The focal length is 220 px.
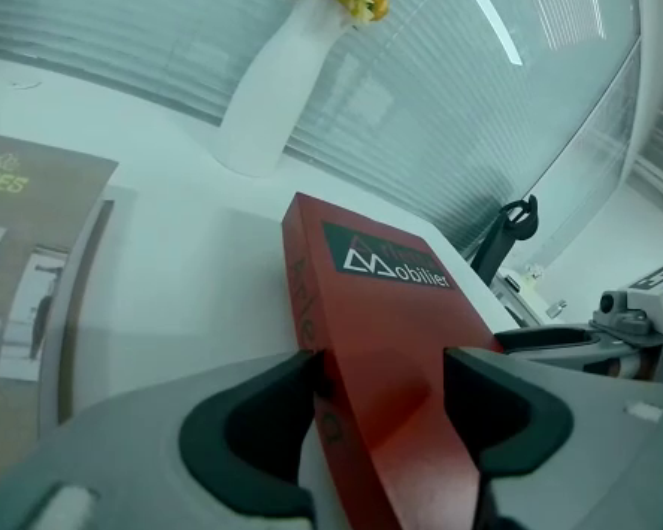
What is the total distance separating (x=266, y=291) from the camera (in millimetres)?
181

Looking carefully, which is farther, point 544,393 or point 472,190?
point 472,190

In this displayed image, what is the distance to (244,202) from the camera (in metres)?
0.246

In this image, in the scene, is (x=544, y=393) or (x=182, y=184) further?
(x=182, y=184)

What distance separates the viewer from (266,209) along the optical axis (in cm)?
25.9

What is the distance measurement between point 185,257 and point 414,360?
168 millimetres

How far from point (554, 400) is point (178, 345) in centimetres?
16.3

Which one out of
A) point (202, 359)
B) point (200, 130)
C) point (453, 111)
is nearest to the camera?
point (202, 359)

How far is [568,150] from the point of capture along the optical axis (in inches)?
24.38

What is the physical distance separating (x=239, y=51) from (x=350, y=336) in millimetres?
450

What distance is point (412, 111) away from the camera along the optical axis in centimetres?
43.0

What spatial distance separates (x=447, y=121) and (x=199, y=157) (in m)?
0.563

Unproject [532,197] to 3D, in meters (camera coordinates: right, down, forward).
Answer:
(0.773, -0.254, 0.640)

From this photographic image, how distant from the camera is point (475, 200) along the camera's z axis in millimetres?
725

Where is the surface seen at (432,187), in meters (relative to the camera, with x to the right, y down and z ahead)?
(0.307, -0.241, 0.624)

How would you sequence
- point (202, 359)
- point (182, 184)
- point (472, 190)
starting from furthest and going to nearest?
point (472, 190), point (182, 184), point (202, 359)

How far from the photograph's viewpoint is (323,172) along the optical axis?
45.9 cm

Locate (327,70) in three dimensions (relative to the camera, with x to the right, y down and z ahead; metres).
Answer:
(-0.022, -0.358, 0.337)

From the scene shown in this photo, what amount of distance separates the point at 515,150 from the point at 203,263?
3.105 ft

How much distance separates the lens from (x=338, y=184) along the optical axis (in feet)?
1.510

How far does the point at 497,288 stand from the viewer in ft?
3.734

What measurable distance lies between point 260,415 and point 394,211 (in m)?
0.556

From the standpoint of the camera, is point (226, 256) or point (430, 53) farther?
point (430, 53)
